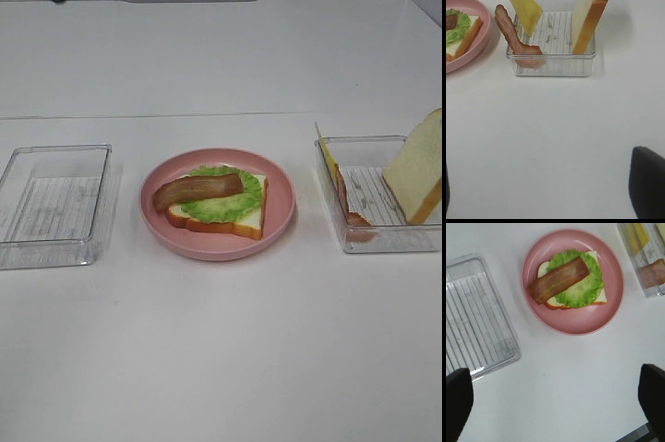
**Verify: the tray @ (x=551, y=65) has smaller depth from the camera than point (x=550, y=157). Reply YES or NO.**
NO

**Verify: point (x=557, y=129) has smaller depth from the camera than point (x=599, y=28). Reply YES or NO.**
YES

**Verify: point (x=489, y=90) has smaller depth from the camera than point (x=497, y=34). Reply YES or NO.**
YES

**How far away from the viewer does point (x=530, y=108) sit?**
19 inches

**From where this photo was taken, how far away is point (x=593, y=18)?**
18 inches

